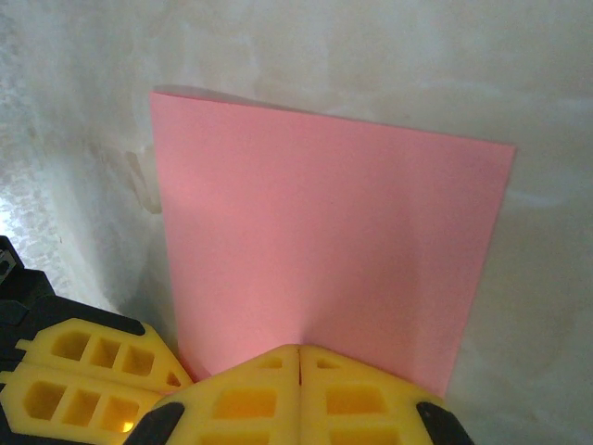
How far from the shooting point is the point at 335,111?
67 mm

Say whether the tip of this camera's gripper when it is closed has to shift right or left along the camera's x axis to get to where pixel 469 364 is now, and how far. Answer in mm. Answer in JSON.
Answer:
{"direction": "right", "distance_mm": 29}

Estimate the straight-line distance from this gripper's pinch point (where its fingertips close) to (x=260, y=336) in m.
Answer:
0.016

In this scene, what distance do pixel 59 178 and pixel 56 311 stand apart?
0.318ft

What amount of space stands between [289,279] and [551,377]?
54mm

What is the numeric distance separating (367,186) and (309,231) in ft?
0.061

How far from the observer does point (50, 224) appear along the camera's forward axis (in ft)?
0.795

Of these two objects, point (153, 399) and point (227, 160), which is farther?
point (153, 399)

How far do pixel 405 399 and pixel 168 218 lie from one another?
93 mm

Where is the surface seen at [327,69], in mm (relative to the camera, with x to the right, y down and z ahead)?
(6, -29, 66)

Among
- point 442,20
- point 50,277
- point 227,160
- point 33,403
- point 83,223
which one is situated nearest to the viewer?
point 442,20

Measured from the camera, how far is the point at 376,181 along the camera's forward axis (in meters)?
0.066

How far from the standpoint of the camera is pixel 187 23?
8.9cm

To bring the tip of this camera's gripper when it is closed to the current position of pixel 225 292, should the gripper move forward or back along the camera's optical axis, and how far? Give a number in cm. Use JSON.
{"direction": "forward", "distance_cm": 1.8}

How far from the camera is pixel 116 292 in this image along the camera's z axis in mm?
184

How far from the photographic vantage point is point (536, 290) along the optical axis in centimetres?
5.2

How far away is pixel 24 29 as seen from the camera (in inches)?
6.79

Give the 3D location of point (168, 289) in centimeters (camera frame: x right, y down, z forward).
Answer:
(-4.9, 2.4, 14.0)

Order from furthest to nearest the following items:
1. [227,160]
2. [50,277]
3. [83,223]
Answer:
[50,277] > [83,223] > [227,160]

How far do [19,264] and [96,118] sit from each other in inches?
3.03

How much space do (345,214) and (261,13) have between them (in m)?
0.044

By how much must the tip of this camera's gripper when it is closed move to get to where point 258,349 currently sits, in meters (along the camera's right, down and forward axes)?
(-0.012, 0.001, 0.014)

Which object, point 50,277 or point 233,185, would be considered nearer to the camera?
point 233,185

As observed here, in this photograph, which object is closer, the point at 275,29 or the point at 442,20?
the point at 442,20

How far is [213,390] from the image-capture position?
0.068 metres

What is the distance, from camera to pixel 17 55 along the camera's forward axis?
0.192 m

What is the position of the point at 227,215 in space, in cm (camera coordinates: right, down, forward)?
(-1.9, -0.3, 10.0)
